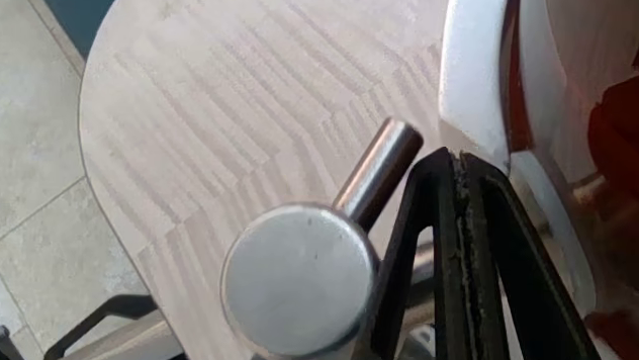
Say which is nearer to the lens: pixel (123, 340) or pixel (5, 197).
pixel (123, 340)

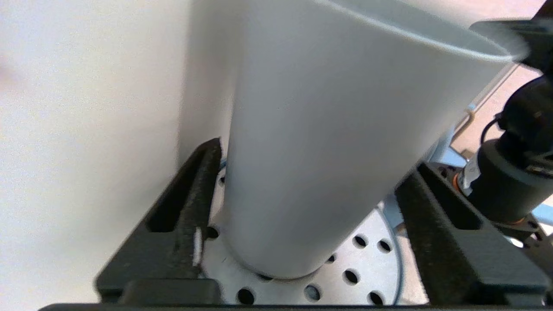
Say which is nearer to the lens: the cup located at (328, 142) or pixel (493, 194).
the cup located at (328, 142)

